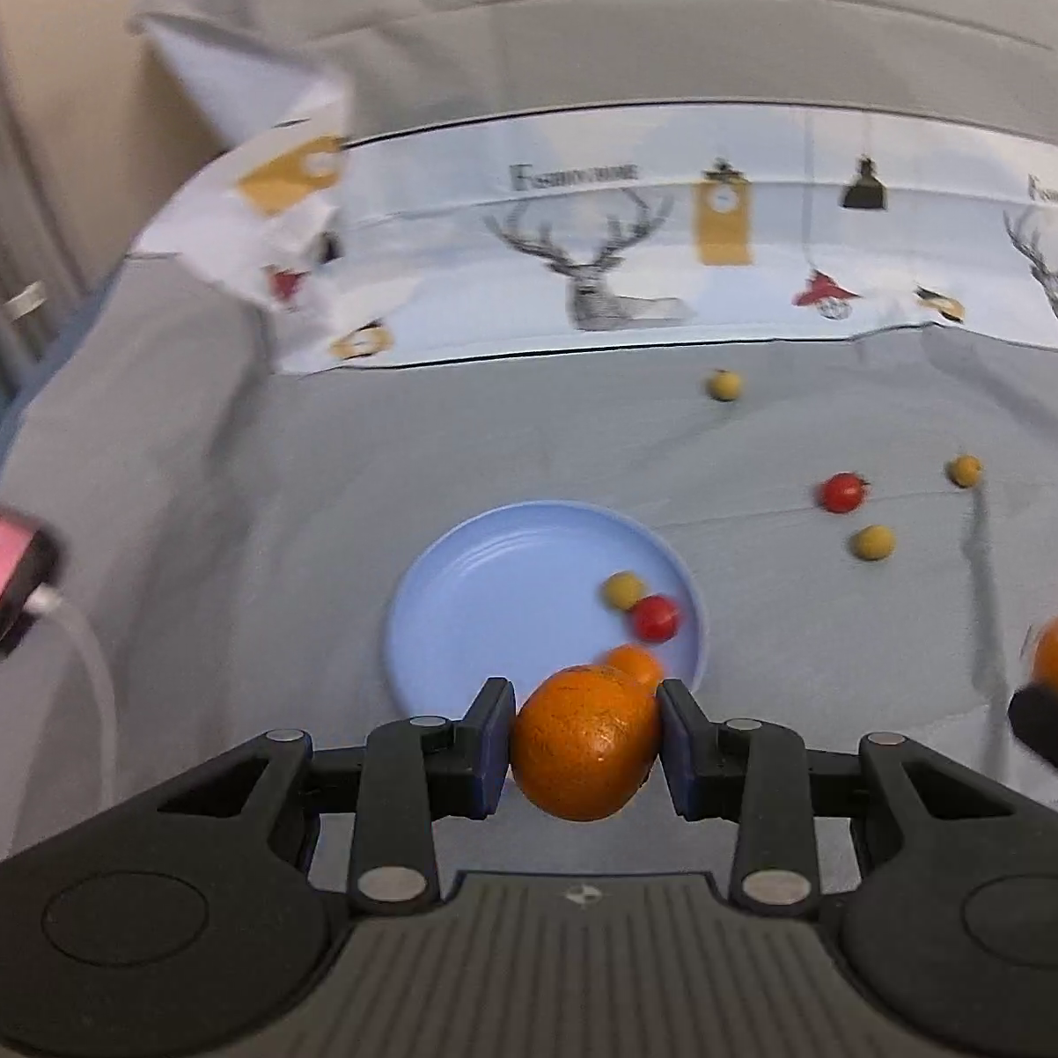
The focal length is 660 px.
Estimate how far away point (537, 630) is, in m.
0.416
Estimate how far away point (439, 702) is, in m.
0.380
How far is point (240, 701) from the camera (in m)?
0.380
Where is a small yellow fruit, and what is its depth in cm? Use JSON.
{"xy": [873, 540], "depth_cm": 44.0}
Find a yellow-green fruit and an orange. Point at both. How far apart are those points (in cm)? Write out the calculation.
Yellow-green fruit: pixel (624, 588), depth ≈ 41.7 cm
Orange: pixel (585, 739), depth ≈ 12.2 cm
Gap in the image plane ≈ 2.3 cm
Depth gap = 41.7 - 12.2 = 29.5 cm
Straight-line distance = √(gap in the image plane² + depth gap²) = √(2.3² + 29.5²) = 29.6 cm
